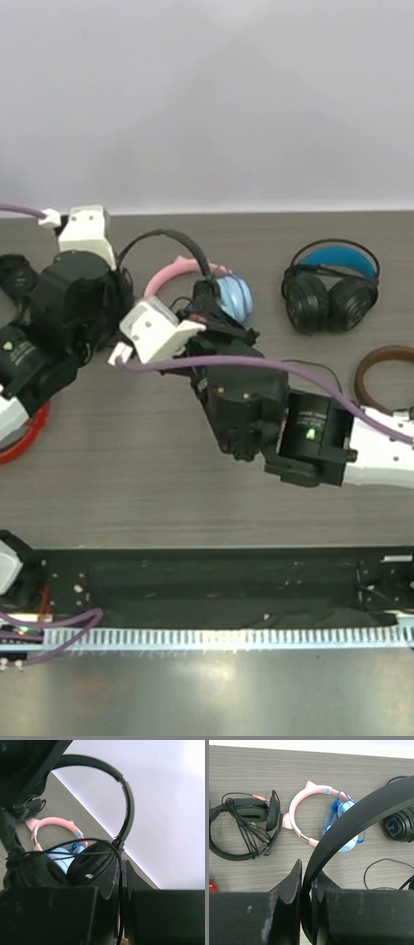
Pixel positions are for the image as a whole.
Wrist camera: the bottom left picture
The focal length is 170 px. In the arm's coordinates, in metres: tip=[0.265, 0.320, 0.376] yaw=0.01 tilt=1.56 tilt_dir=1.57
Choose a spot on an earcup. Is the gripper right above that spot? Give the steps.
Earcup: pixel (89, 867)
Spot straight below the gripper: (1, 927)
Gap right in the image ≈ 0.000 m
Gap up in the image ≈ 0.017 m
Image right, in the arm's axes = (cos(yaw), sin(yaw)) = (cos(0.01), sin(0.01)) = (1.000, 0.010)
Image up, in the arm's axes = (-sin(yaw), cos(yaw)) = (-0.010, 1.000)
Move = gap right × image right + gap up × image up = 0.000 × (1.000, 0.010) + 0.017 × (-0.010, 1.000) = (0.000, 0.017) m
Goal = tip + move = (0.265, 0.320) + (0.000, 0.017) = (0.265, 0.337) m
Distance to move = √(0.000² + 0.017²) = 0.017 m
Lined up (within 0.02 m)? 0.017 < 0.02, so yes
